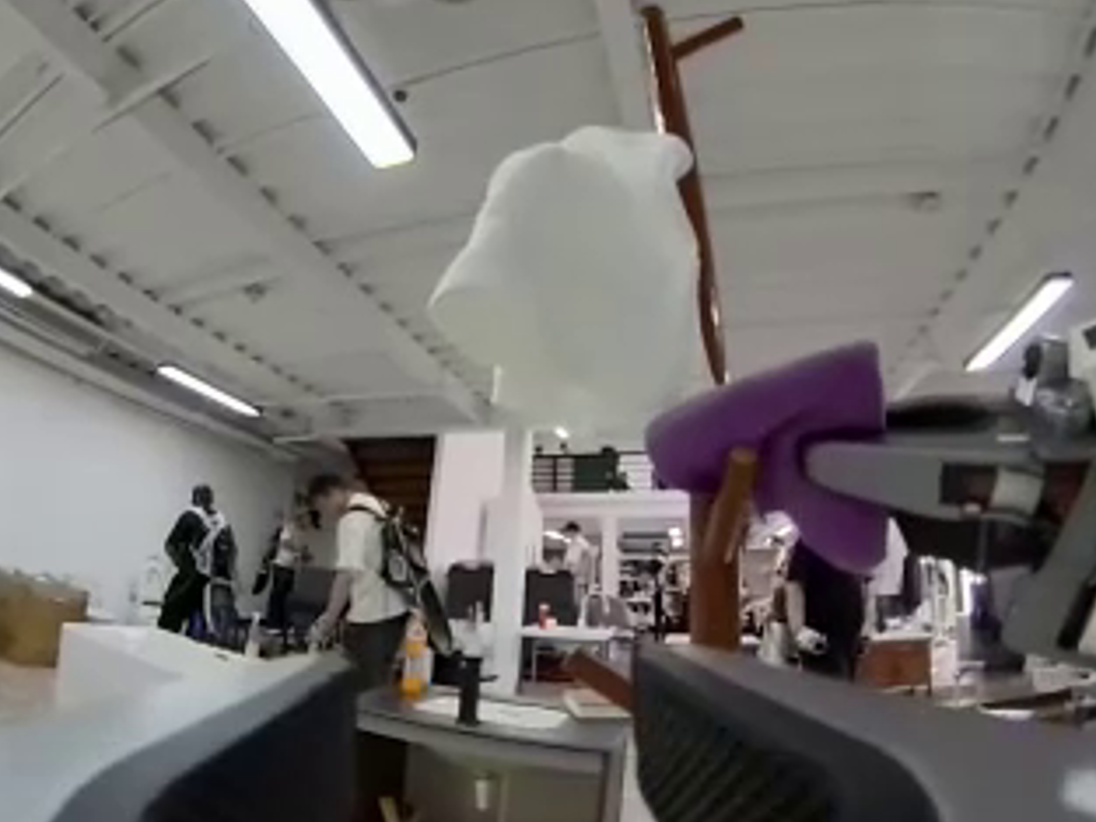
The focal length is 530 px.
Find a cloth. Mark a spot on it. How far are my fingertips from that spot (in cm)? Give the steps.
Where the fingertips would meet: at (534, 643), depth ≈ 11.0 cm
Cloth: at (572, 292), depth ≈ 33.7 cm
Ahead = object depth - fingertip depth = 33.7 - 11.0 = 22.7 cm
Right of the fingertips ≈ 4.0 cm
Down from the fingertips ≈ -12.5 cm
Total distance = √(ahead² + right² + down²) = √(22.7² + 4.0² + (-12.5)²) = 26.2 cm
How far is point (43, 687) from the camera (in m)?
2.487
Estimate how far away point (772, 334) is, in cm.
336.1
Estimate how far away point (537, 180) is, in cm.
37.8
